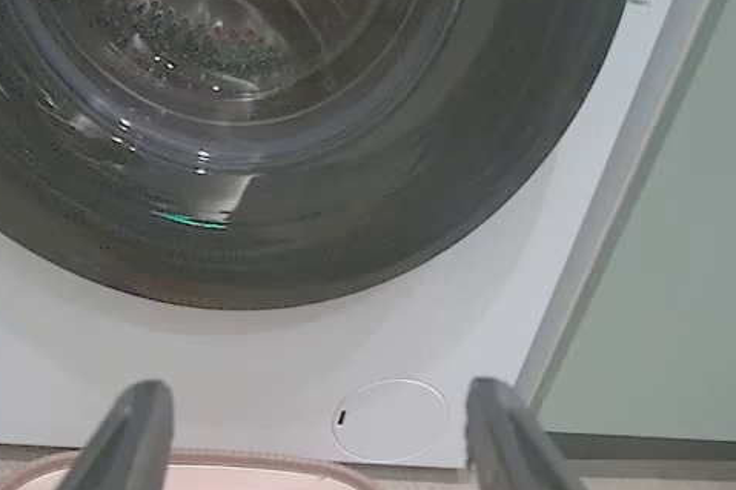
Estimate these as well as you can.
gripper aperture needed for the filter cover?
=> I'd estimate 4.2 inches.
